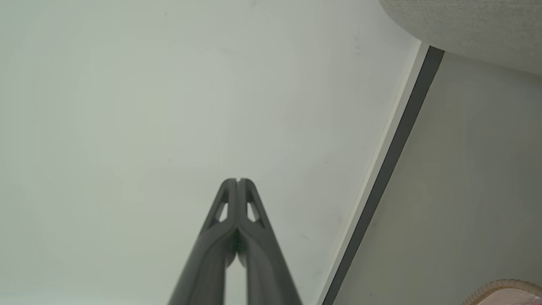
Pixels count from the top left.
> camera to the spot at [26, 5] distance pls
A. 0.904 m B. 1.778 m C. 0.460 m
C. 0.460 m
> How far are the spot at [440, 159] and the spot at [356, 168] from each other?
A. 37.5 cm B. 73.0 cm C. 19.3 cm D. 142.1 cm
C. 19.3 cm
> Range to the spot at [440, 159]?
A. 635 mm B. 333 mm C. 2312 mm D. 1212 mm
A. 635 mm
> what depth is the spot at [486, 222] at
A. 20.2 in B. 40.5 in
A. 20.2 in
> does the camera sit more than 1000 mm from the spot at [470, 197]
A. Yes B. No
B. No
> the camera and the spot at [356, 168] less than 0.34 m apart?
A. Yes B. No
B. No
